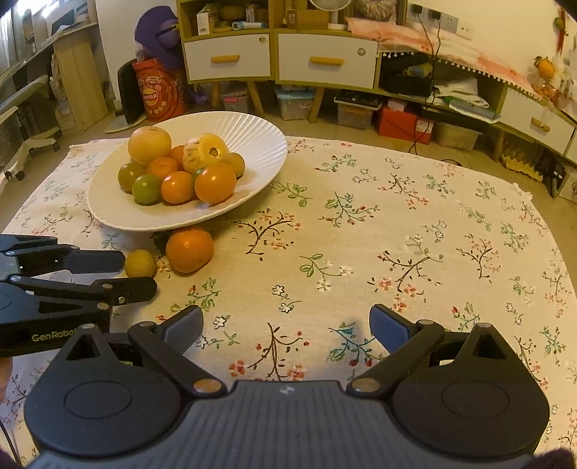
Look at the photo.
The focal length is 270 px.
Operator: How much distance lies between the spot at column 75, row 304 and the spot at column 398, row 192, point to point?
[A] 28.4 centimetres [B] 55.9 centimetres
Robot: A
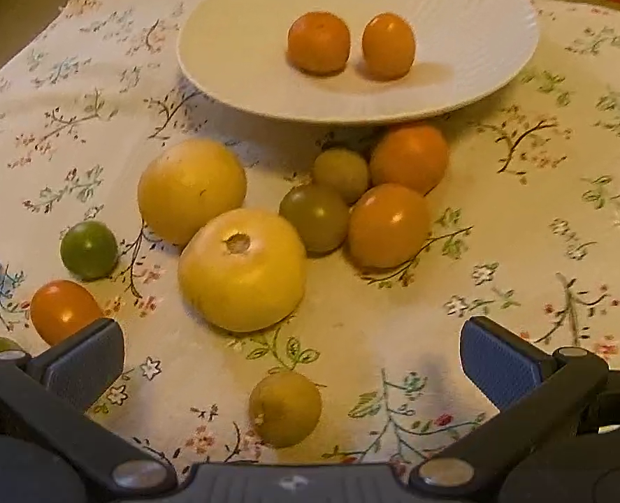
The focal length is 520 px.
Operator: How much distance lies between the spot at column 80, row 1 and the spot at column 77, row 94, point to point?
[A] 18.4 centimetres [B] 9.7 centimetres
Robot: A
